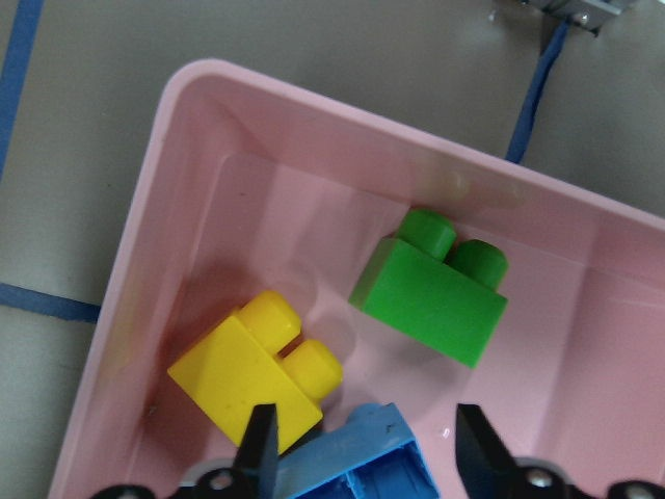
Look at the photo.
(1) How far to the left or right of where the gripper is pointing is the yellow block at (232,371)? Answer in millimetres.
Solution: left 59
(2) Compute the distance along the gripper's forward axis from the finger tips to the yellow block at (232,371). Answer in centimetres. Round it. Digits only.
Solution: 5
